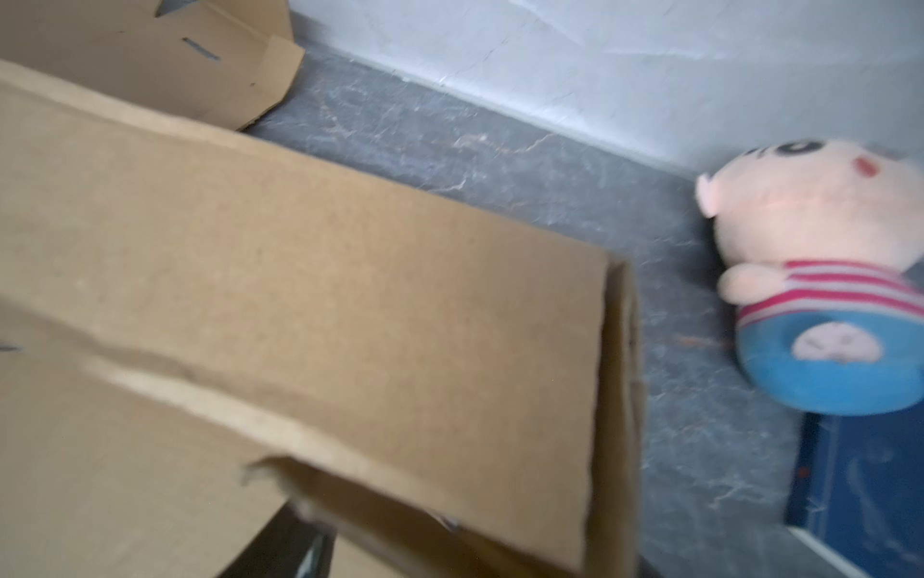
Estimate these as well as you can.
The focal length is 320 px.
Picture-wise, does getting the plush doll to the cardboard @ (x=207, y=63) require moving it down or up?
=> Up
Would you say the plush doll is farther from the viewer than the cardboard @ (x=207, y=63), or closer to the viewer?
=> Closer
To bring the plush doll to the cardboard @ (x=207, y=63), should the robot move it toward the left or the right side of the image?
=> Left
